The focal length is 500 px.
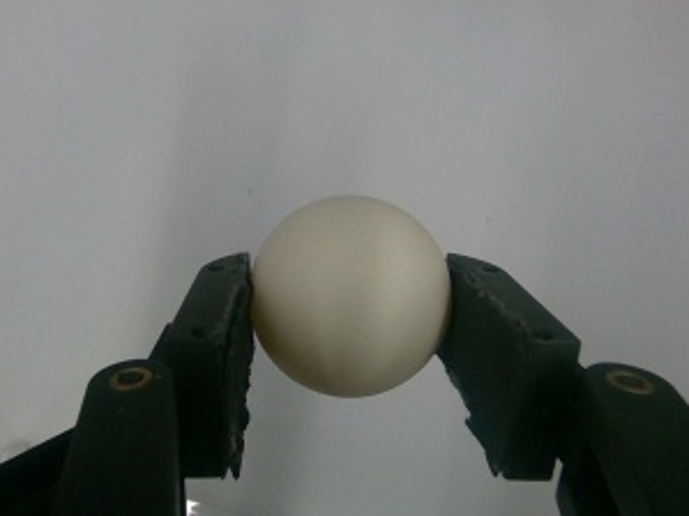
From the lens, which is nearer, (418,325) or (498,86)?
(418,325)

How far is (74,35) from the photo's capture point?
309mm

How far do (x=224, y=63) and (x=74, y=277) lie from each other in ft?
0.512

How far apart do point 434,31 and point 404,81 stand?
33mm

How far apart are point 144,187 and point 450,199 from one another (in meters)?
0.175

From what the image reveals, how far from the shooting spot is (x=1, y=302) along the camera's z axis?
291 millimetres

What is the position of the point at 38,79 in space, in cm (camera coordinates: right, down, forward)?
(-19.9, -11.6, 30.8)

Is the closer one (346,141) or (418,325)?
(418,325)

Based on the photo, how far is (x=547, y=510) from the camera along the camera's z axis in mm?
242

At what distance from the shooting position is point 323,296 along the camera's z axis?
7.9 centimetres

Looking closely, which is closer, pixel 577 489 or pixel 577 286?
pixel 577 489

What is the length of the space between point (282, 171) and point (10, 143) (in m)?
0.183

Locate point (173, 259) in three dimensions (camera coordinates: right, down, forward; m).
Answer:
(-0.098, 0.001, 0.281)

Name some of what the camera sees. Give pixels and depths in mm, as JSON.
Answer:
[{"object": "cream smooth ball", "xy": [351, 293], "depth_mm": 79}]

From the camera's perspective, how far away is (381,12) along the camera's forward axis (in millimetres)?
284

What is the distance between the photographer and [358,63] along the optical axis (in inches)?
11.11

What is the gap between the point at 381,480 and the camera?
252 millimetres

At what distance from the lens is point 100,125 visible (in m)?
0.298
